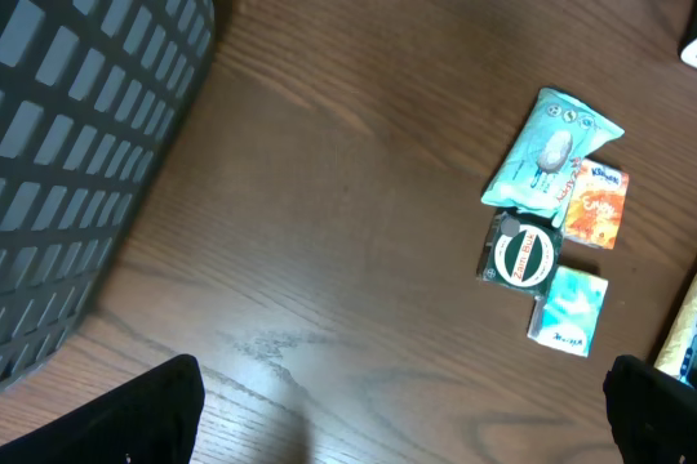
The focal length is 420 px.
the grey basket near [97, 63] gripper-relative location (cm): 15 left, 6 up, 15 forward
side shift to align with the small orange packet near [599, 192] (cm): 18 right
the small orange packet near [599, 192] along-axis offset from the gripper tips (cm): 29
